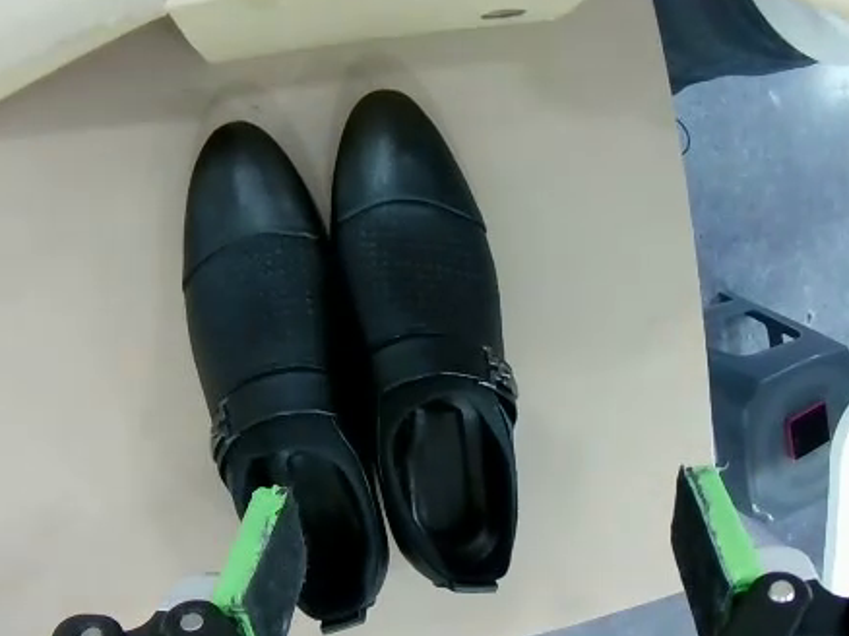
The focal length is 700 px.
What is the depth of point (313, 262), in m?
0.359
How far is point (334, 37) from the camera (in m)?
0.373
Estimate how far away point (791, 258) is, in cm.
140.1
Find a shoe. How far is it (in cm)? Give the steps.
Pixel: (406, 220)
Endpoints: (381, 91), (478, 590)
Size in the image = sqrt((478 - 381)^2 + (590 - 91)^2) = 508 px
True size ≈ 26.7 cm
Distance from the camera = focal length * true size / size in the image = 700 * 26.7 / 508 = 36.8 cm
